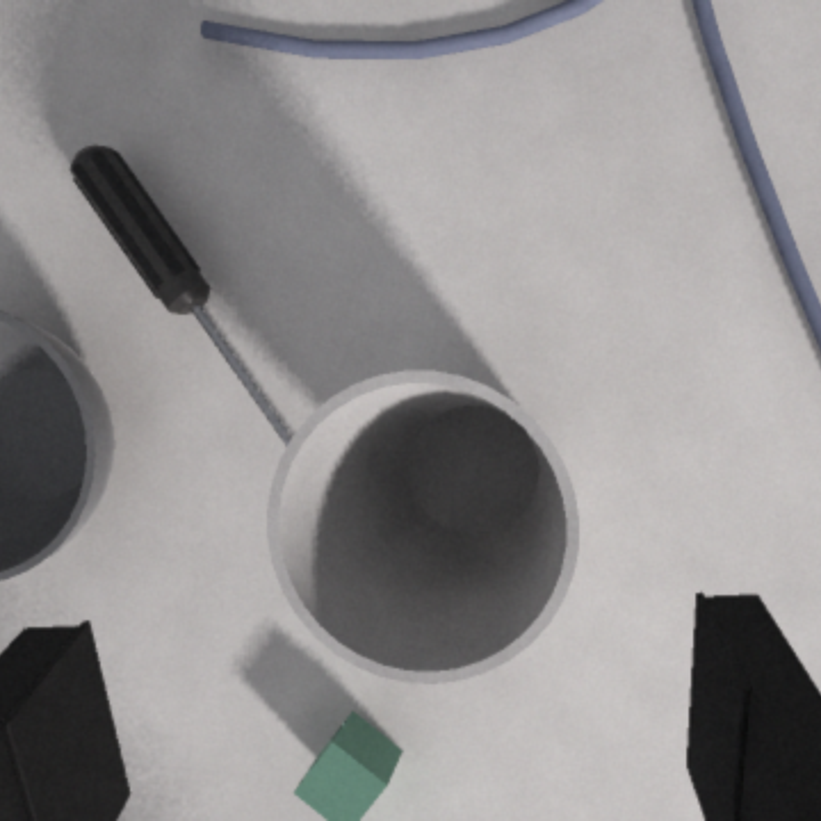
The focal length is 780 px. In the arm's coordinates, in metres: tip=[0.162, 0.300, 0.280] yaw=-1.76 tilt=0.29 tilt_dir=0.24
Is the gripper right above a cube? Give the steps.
Cube: at (350, 771)
Where the gripper would land: (524, 459)
Gap right in the image ≈ -0.063 m
Gap up in the image ≈ -0.105 m
Image right, in the arm's axes = (cos(yaw), sin(yaw)) = (cos(-1.76), sin(-1.76)) = (-0.188, -0.982)
Image up, in the arm's axes = (-sin(yaw), cos(yaw)) = (0.982, -0.188)
Move = gap right × image right + gap up × image up = -0.063 × (-0.188, -0.982) + (-0.105) × (0.982, -0.188) = (-0.091, 0.082) m
Goal = tip + move = (0.162, 0.300) + (-0.091, 0.082) = (0.071, 0.382) m
Distance to move = √((-0.091)² + 0.082²) = 0.122 m
Lined up (within 0.02 m)? 0.122 ≥ 0.02, so no
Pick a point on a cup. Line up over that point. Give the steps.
Cup: at (423, 527)
Where the gripper would land: (524, 459)
Gap right in the image ≈ -0.036 m
Gap up in the image ≈ -0.021 m
Image right, in the arm's axes = (cos(yaw), sin(yaw)) = (cos(-1.76), sin(-1.76)) = (-0.188, -0.982)
Image up, in the arm's axes = (-sin(yaw), cos(yaw)) = (0.982, -0.188)
Move = gap right × image right + gap up × image up = -0.036 × (-0.188, -0.982) + (-0.021) × (0.982, -0.188) = (-0.014, 0.039) m
Goal = tip + move = (0.162, 0.300) + (-0.014, 0.039) = (0.148, 0.339) m
Distance to move = √((-0.014)² + 0.039²) = 0.041 m
Already lined up (within 0.02 m)? 0.041 ≥ 0.02, so no
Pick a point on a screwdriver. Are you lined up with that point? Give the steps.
Screwdriver: at (156, 252)
Where the gripper would land: (524, 459)
Gap right in the image ≈ -0.125 m
Gap up in the image ≈ 0.079 m
Image right, in the arm's axes = (cos(yaw), sin(yaw)) = (cos(-1.76), sin(-1.76)) = (-0.188, -0.982)
Image up, in the arm's axes = (-sin(yaw), cos(yaw)) = (0.982, -0.188)
Move = gap right × image right + gap up × image up = -0.125 × (-0.188, -0.982) + 0.079 × (0.982, -0.188) = (0.101, 0.108) m
Goal = tip + move = (0.162, 0.300) + (0.101, 0.108) = (0.263, 0.408) m
Distance to move = √(0.101² + 0.108²) = 0.148 m
Lined up (within 0.02 m)? 0.148 ≥ 0.02, so no
